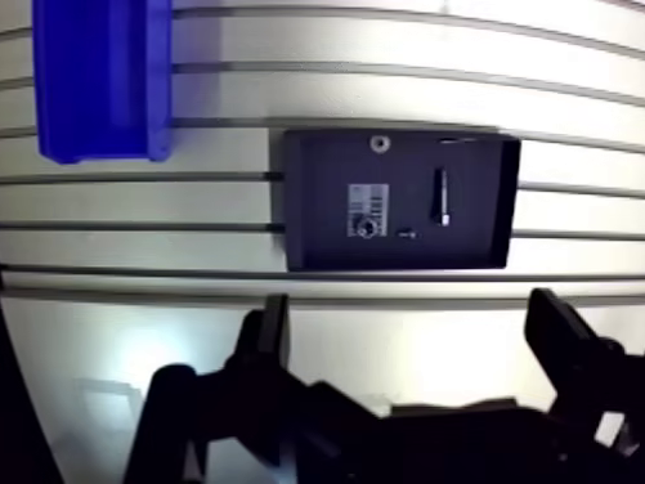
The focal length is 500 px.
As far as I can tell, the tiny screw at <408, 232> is 18.0 inches from the camera.
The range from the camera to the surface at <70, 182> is 17.4 inches.
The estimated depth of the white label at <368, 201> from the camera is 17.7 inches.
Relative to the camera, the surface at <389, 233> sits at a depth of 18.1 inches.
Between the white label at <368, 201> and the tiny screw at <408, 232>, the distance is 1.9 inches.
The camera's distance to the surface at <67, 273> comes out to 18.8 inches.
